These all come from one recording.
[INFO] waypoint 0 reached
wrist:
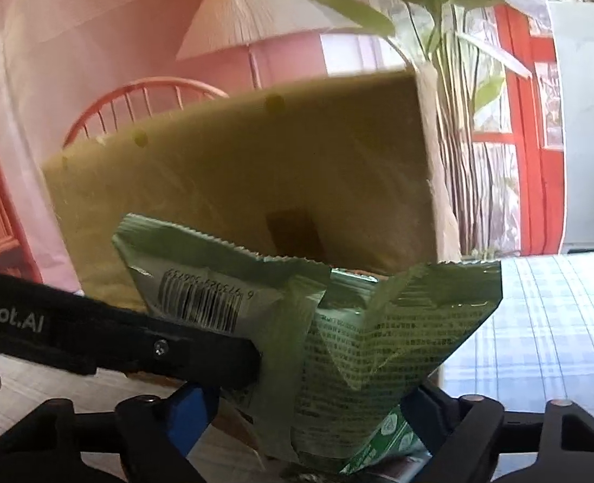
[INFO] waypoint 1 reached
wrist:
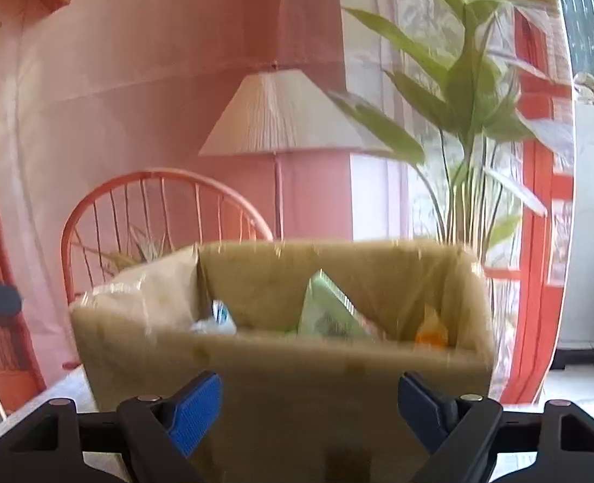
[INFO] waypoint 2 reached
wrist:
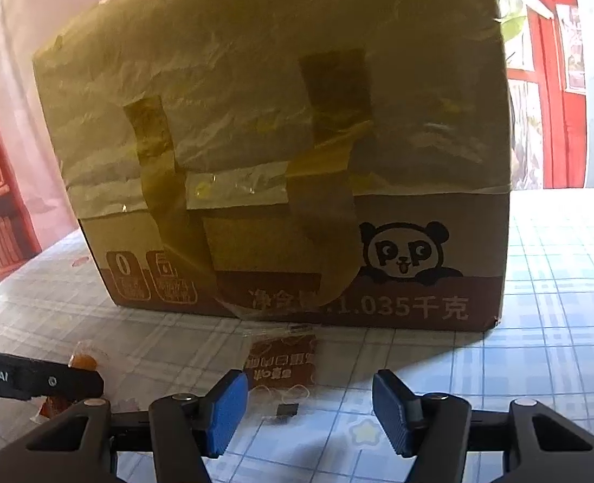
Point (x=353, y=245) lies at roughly 0.199 m from the camera.
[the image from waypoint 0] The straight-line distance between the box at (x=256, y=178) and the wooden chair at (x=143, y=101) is 0.493 m.
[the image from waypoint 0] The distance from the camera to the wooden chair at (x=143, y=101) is 0.608 m.
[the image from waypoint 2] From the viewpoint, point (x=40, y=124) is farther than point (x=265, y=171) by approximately 0.403 m.
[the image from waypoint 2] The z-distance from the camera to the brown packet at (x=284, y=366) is 0.216 m.
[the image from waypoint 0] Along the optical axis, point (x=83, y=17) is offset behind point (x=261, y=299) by 0.413 m.
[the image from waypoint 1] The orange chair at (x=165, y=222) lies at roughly 0.624 m from the camera.
